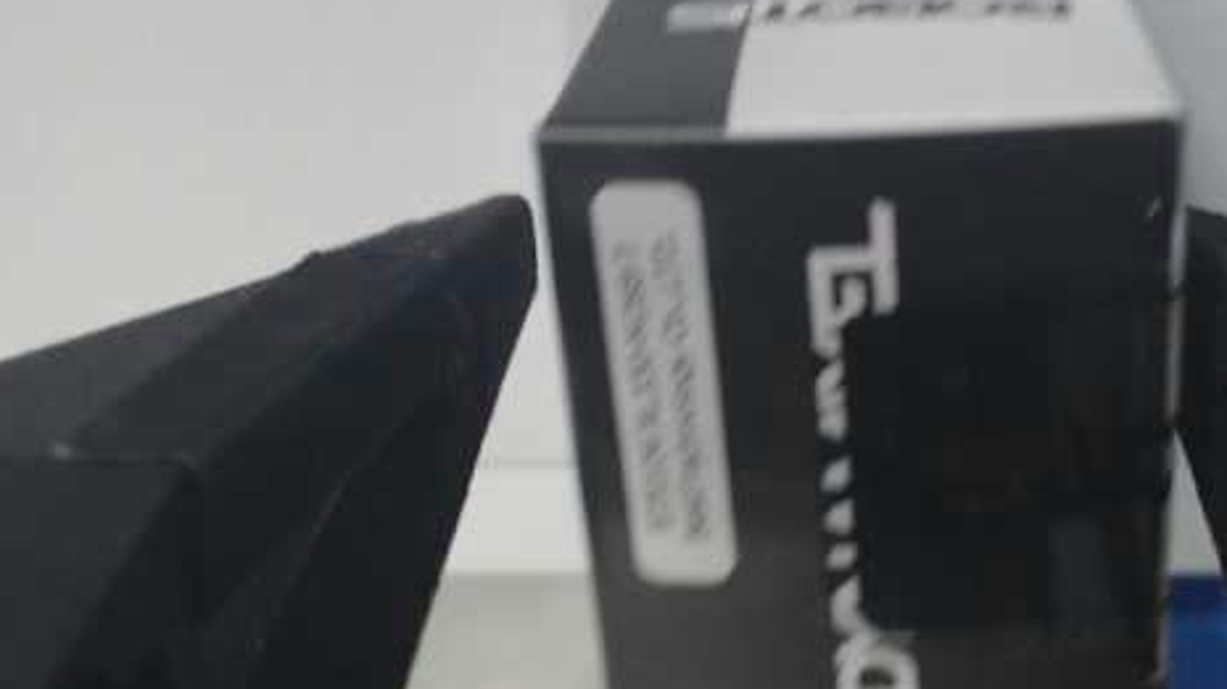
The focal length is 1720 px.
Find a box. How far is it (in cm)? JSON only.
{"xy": [858, 180], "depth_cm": 12.5}
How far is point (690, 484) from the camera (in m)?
0.136
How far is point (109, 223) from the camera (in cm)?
18.5
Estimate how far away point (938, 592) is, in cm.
14.0
